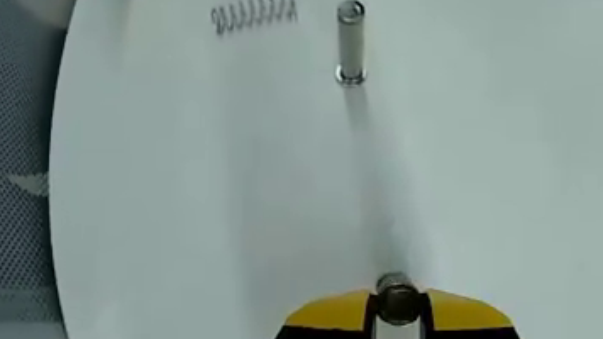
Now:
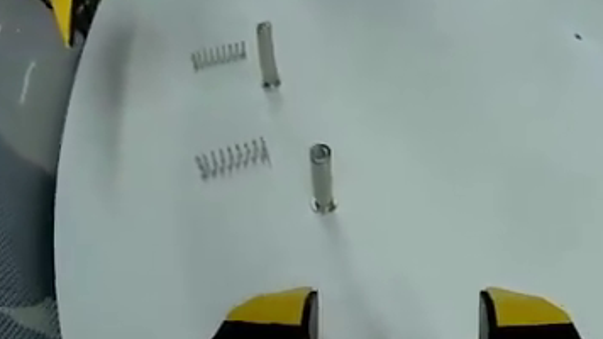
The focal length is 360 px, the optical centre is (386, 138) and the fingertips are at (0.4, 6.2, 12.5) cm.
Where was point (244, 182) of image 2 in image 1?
[263, 39]
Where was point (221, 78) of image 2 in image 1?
out of view
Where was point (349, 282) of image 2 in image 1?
[367, 173]
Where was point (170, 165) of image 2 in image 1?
[185, 19]
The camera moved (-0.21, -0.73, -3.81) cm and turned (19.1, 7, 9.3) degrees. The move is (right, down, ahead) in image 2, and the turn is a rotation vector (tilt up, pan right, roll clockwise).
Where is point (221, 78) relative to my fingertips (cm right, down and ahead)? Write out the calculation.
Match in image 1: out of view, so can't triangulate
Depth ~ 29.1 cm
Right of the camera ~ -14.6 cm
Down from the camera ~ -5.3 cm
Offset = (right, down, depth) - fingertips = (-14.6, -5.3, 29.1) - (0.4, 6.2, 12.5) = (-15.0, -11.5, 16.6) cm
Would the fingertips close on that exact spot? no
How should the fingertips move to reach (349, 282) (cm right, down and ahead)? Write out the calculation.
Match in image 1: (367, 173)
Lens distortion: too large to triangulate
Depth ~ 20.1 cm
Right of the camera ~ -2.2 cm
Down from the camera ~ 8.6 cm
Offset = (right, down, depth) - fingertips = (-2.2, 8.6, 20.1) - (0.4, 6.2, 12.5) = (-2.6, 2.4, 7.6) cm
Would the fingertips close on that exact spot? no
